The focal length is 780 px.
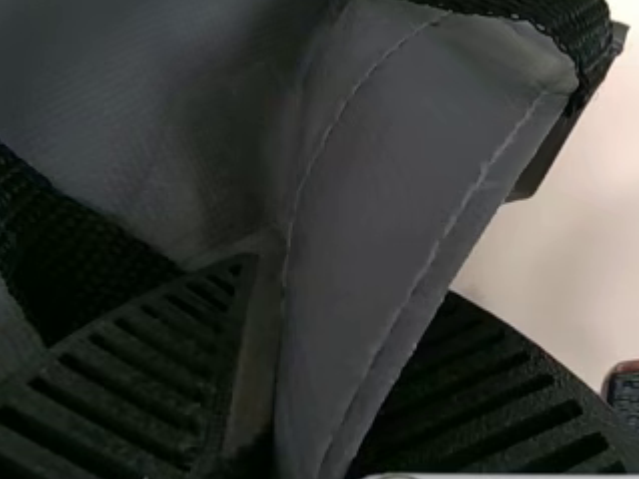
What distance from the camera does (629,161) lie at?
439mm

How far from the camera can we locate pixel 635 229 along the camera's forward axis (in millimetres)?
423

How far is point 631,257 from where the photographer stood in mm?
415

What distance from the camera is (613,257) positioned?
1.350 feet

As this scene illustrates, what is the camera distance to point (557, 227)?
40.7 centimetres

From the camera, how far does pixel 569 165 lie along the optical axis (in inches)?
16.71

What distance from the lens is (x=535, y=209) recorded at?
0.407 metres

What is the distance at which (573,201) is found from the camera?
0.416 metres
